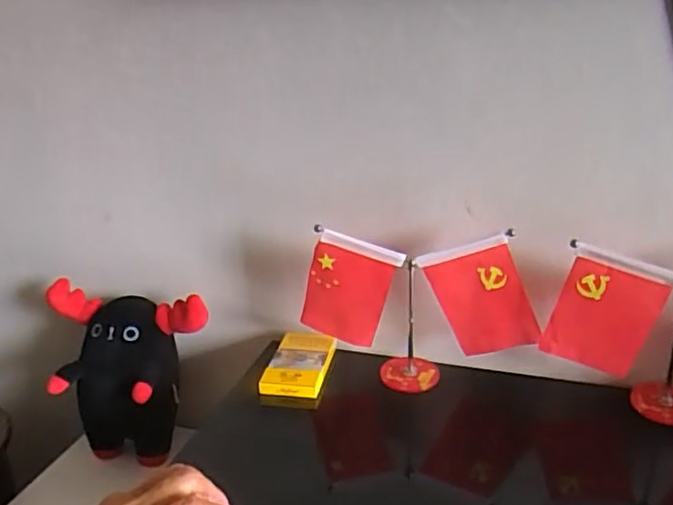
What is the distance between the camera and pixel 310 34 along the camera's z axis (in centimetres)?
56.3

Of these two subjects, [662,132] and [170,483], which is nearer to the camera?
[170,483]

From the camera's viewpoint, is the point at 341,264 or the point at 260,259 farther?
the point at 260,259

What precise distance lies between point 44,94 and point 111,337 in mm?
276

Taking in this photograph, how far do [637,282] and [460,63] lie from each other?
0.801ft

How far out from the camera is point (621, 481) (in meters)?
0.607

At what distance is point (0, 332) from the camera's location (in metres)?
0.851

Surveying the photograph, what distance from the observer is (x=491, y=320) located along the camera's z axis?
22.79 inches

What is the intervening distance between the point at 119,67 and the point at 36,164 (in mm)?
169

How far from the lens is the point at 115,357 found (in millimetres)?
673

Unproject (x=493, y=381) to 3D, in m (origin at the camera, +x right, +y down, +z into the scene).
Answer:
(0.158, 0.130, 0.622)

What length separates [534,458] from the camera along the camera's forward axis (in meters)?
0.627

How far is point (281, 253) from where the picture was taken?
666 millimetres

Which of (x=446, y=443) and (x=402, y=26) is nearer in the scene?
(x=402, y=26)

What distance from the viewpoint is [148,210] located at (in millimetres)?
690

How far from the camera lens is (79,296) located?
28.22 inches

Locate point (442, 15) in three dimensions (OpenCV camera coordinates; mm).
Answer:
(91, -203, 530)

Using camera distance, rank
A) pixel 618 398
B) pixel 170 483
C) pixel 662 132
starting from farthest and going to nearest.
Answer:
pixel 618 398
pixel 662 132
pixel 170 483

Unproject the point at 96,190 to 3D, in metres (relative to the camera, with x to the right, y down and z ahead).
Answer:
(-0.269, -0.070, 0.693)

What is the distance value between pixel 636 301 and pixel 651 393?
0.315ft

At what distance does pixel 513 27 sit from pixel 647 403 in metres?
0.350

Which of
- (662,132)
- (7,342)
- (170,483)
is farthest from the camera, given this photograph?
(7,342)

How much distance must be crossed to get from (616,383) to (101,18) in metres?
0.629
